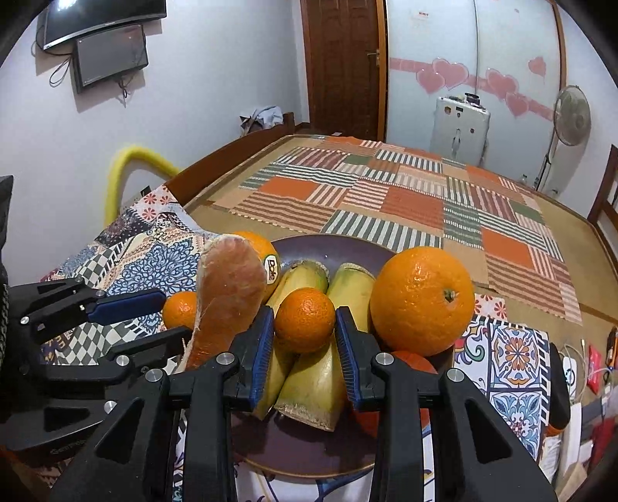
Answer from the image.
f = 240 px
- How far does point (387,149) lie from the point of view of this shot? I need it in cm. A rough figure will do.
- The camera is 96 centimetres from point (387,149).
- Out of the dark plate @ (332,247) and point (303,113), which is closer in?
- Closer: the dark plate @ (332,247)
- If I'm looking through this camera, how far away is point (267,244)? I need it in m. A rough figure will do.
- Roughly 0.16 metres from the viewpoint.
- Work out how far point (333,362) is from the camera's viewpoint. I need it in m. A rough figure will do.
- It's 0.12 metres away.
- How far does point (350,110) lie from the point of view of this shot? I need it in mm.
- It's about 2161 millimetres away.
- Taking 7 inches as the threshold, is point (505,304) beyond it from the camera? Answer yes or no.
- Yes.
